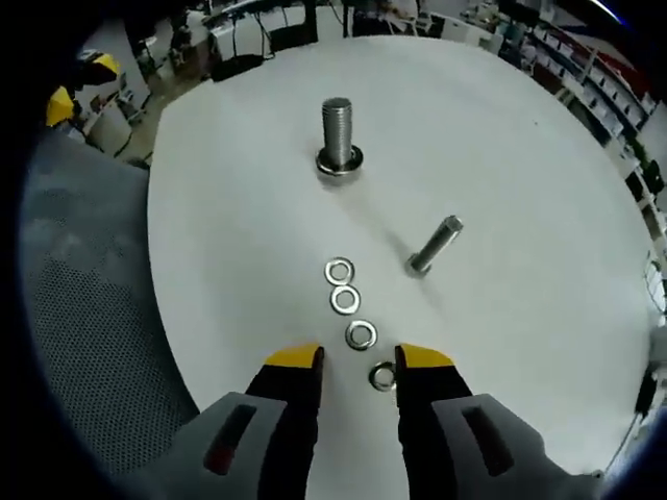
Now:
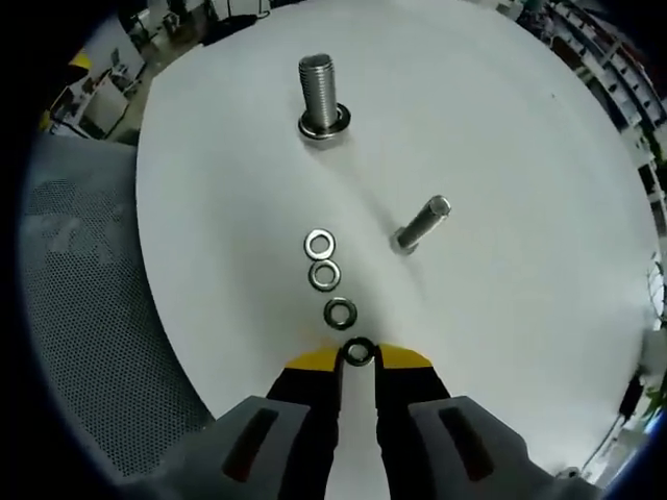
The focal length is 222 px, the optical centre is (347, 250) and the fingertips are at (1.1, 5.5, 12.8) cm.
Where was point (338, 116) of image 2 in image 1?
[351, 155]
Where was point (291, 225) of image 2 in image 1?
[310, 254]
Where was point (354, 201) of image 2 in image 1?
[370, 232]
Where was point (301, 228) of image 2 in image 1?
[320, 257]
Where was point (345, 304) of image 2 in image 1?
[366, 326]
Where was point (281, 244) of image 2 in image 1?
[300, 271]
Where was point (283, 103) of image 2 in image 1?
[299, 142]
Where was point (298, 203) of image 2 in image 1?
[317, 234]
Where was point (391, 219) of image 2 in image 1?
[405, 245]
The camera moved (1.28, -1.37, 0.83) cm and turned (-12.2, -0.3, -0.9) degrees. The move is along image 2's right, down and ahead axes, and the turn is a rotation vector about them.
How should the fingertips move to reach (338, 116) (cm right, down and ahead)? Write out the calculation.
In image 1: (351, 155)
Lens distortion: too large to triangulate
Estimated depth ≈ 13.5 cm
Right of the camera ≈ -0.7 cm
Down from the camera ≈ -9.5 cm
Offset = (right, down, depth) - fingertips = (-0.7, -9.5, 13.5) - (1.1, 5.5, 12.8) = (-1.8, -15.0, 0.7) cm
Between the fingers? no
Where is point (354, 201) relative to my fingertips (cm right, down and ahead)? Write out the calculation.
In image 1: (370, 232)
Lens distortion: small
Without the rotation = (370, 232) rotated by (12.2, 0.3, 0.9) degrees = (373, 183)
Disparity in x = 373 - 354 = 19 px
Pixels from centre = 373 - 347 = 26 px
Depth = (focal length × move right - pixels from centre × move ahead) / disparity = (222 × 1.28 - 26 × 0.83) / 19 = (284.16 - 21.58) / 19 = 262.58 / 19 = 13.8 cm
Right of the camera = (x - centre x) × depth / focal length = (354 - 347) × 13.8 / 222 = 0.4 cm
Down from the camera = (y - centre y) × depth / focal length = (201 - 250) × 13.8 / 222 = -3.0 cm
Offset = (right, down, depth) - fingertips = (0.4, -3.0, 13.8) - (1.1, 5.5, 12.8) = (-0.7, -8.5, 1.0) cm
Between the fingers? no
